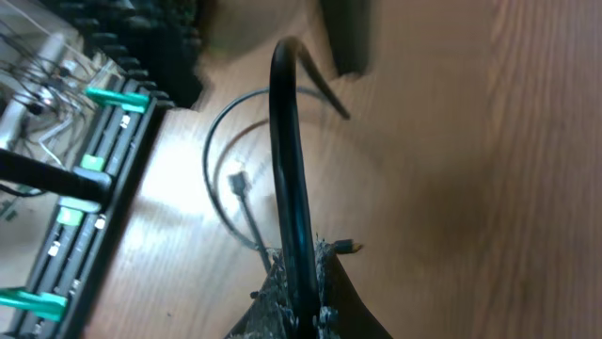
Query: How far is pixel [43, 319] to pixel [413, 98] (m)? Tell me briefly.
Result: Approximately 0.471 m.
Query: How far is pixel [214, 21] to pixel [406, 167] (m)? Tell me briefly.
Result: Approximately 0.323 m.
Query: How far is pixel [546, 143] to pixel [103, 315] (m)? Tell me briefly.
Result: Approximately 0.525 m.
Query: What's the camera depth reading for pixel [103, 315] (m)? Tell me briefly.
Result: Looks like 0.325 m.
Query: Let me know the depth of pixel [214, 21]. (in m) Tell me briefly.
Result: I'd estimate 0.423 m.
